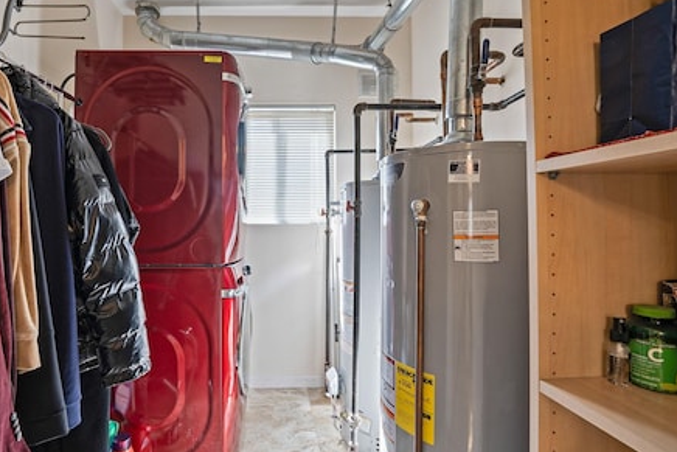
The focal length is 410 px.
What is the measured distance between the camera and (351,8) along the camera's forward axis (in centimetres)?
289

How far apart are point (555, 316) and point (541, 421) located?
0.67 ft

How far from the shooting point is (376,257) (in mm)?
2085

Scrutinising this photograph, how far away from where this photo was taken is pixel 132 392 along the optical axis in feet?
6.04

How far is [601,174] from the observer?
2.92 feet

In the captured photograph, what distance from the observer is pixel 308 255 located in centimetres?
312

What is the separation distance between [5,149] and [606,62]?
1.21 metres

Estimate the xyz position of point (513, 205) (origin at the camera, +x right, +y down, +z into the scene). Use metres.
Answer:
(0.41, -0.05, 1.05)

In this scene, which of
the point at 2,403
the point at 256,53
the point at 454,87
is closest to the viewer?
the point at 2,403

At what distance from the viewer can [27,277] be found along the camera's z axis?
808 mm

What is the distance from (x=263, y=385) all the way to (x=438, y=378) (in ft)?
7.61

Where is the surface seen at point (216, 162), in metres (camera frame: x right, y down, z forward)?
(-0.58, -0.30, 1.83)

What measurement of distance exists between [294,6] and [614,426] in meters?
2.93

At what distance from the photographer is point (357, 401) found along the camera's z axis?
2134 millimetres

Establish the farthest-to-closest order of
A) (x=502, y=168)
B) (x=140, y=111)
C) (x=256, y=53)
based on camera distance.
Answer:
(x=256, y=53) > (x=140, y=111) > (x=502, y=168)

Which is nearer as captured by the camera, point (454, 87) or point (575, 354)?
point (575, 354)

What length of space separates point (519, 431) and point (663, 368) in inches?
14.8

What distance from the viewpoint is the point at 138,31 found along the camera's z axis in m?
2.82

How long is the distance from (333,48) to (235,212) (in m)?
1.32

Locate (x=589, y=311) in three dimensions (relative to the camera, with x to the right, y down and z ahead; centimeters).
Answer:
(48, 16, 89)

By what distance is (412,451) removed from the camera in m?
1.14

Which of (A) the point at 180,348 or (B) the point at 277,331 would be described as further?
(B) the point at 277,331

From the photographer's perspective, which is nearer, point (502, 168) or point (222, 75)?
point (502, 168)
